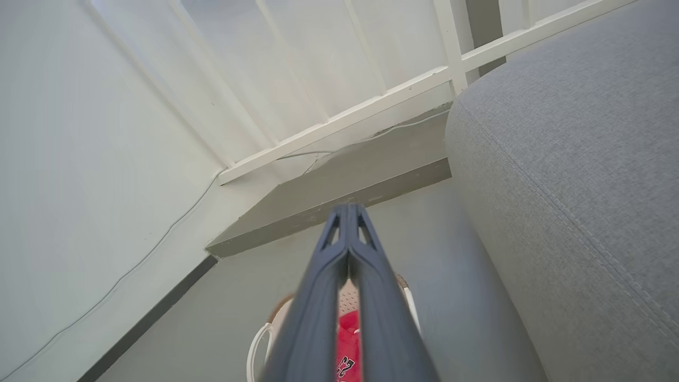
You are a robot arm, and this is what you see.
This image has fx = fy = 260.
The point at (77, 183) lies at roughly 0.695 m from the camera.
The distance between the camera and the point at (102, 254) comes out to 0.761 m.
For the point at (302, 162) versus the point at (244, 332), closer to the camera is the point at (244, 332).
